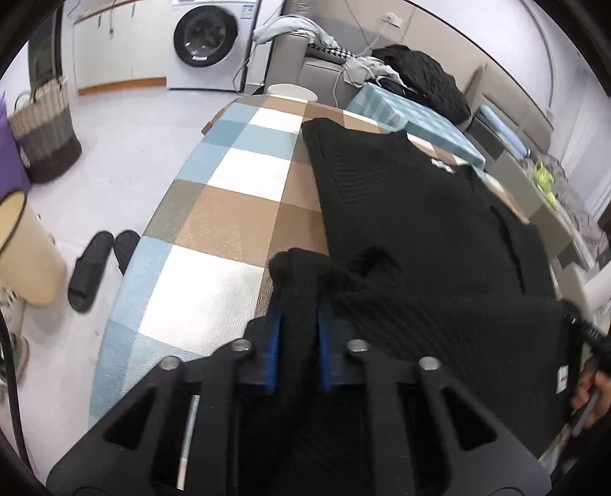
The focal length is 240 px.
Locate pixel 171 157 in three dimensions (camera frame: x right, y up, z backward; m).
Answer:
(-0.575, 0.387, -0.928)

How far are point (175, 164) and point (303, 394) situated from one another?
105.2cm

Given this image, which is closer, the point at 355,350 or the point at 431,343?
the point at 355,350

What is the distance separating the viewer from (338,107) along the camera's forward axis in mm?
1364

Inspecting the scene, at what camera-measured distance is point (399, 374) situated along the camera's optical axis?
0.213ft

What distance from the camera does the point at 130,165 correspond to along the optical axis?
847mm

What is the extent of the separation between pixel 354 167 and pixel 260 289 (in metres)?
0.168

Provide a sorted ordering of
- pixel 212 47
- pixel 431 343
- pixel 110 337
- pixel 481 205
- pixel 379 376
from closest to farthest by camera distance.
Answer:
pixel 379 376, pixel 110 337, pixel 431 343, pixel 481 205, pixel 212 47

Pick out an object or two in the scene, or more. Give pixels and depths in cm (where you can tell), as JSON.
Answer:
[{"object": "black knit garment", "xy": [412, 213], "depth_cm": 22.1}, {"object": "basket", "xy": [45, 134]}, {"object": "checked tablecloth", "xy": [229, 213], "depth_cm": 18.4}]

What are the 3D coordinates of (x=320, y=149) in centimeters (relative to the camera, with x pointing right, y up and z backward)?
(2.6, 10.0, -24.6)

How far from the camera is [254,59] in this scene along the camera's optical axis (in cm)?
128.0

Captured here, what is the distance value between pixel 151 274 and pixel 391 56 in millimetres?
1767

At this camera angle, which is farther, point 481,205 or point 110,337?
point 481,205

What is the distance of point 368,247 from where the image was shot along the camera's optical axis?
0.564 ft

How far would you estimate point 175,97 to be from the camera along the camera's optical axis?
4.268ft

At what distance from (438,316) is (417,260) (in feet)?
0.173

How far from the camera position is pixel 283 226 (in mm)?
188

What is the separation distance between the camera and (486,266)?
195 millimetres
